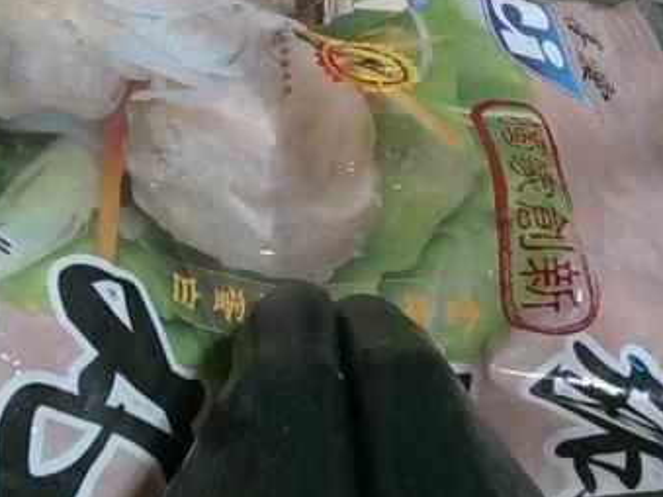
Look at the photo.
* **the frozen food bag at pixel <220, 259> range from camera:** 110mm.
* **camera-to-point <71, 272> distance:** 97mm.
* **depth of point <343, 366>:** 82mm.
* **distance from camera to point <583, 366>:** 107mm.
* **lens-to-point <73, 249> distance:** 99mm.
* **depth at point <347, 329>:** 89mm.
* **estimated depth of point <45, 271>:** 96mm.
* **viewer distance to point <165, 400>:** 93mm.
